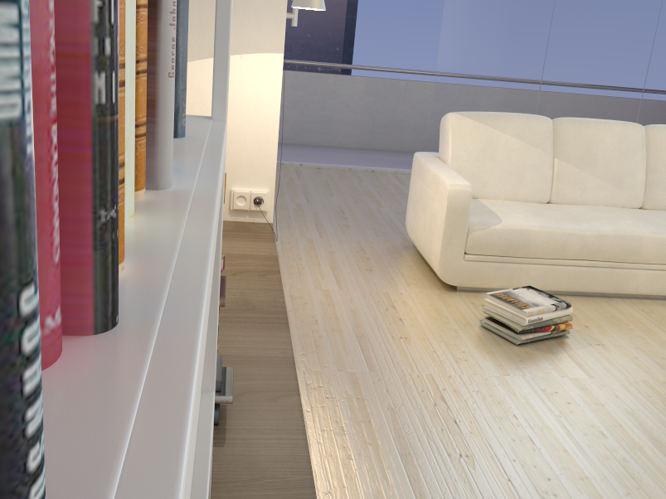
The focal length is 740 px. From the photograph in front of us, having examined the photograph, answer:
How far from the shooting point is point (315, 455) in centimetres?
223

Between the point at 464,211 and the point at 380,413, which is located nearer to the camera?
the point at 380,413

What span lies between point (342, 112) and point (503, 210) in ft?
13.2

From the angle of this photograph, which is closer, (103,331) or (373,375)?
(103,331)

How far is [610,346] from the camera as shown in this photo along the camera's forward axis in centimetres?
327

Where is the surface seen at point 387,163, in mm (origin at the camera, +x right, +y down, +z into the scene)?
(524, -823, 7070)

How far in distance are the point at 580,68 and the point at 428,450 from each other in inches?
211

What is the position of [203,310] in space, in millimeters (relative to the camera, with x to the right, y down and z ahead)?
(-71, 33, 402)

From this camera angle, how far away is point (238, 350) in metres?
2.51

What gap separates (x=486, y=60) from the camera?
6.62 metres

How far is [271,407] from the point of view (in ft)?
7.09

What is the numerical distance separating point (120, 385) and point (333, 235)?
429cm

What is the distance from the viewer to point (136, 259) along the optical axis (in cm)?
47

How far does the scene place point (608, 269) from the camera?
12.6 feet

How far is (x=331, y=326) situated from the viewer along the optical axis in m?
3.21

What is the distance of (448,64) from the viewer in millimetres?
6590

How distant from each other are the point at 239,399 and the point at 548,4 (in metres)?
5.52

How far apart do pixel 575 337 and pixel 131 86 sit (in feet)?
10.2

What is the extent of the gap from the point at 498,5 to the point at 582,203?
288 cm

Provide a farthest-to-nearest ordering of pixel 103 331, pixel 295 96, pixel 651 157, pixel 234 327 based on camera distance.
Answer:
pixel 295 96 > pixel 651 157 > pixel 234 327 > pixel 103 331

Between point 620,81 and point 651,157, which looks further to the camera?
point 620,81

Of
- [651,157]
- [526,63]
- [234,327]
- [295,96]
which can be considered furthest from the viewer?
[295,96]

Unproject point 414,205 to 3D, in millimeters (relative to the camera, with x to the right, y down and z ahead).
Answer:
(469, -251, 4260)
